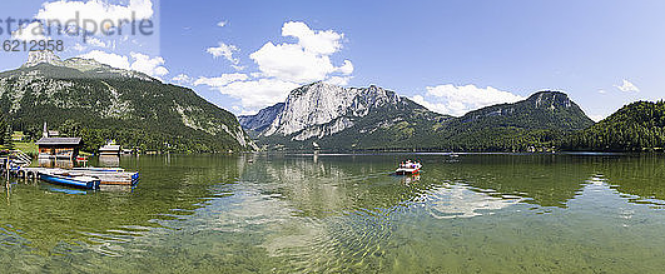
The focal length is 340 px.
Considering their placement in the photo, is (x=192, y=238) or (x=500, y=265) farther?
(x=192, y=238)

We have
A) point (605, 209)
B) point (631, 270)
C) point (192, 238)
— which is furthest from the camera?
point (605, 209)

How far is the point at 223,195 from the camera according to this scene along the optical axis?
130 ft

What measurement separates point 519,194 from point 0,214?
159 feet

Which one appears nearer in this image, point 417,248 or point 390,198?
point 417,248

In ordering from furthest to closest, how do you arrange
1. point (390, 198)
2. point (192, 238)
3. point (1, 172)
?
point (1, 172)
point (390, 198)
point (192, 238)

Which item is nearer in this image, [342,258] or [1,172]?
[342,258]

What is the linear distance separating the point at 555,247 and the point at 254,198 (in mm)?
28901

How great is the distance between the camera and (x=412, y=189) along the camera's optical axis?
44.9 meters

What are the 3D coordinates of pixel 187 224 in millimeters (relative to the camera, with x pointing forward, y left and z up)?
(24474, 10201, -6209)

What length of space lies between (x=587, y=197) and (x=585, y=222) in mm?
14818

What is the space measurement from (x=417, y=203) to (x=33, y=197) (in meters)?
40.2

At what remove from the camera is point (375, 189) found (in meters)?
46.1

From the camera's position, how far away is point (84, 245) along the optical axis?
18.8m

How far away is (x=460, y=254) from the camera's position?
17.0 m

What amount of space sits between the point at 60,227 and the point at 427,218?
25.6 m

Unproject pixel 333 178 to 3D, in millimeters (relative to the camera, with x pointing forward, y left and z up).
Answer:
(65144, -335, -7956)

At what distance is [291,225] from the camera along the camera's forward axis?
24.2 m

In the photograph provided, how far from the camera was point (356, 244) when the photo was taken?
753 inches

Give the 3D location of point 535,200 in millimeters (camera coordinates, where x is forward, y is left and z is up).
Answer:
(34017, -20810, -6571)

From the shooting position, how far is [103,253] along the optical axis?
57.4ft

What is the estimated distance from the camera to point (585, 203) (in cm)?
3255

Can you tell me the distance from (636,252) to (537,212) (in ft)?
36.0
